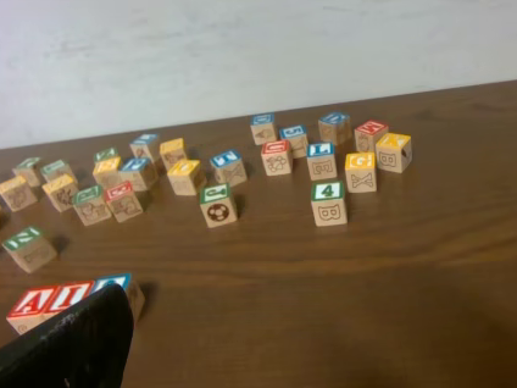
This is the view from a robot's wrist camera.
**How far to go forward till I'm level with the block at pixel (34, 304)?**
15.9 cm

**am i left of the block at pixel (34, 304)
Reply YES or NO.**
NO

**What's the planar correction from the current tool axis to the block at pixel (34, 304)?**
left by 22.2 cm, down by 15.3 cm

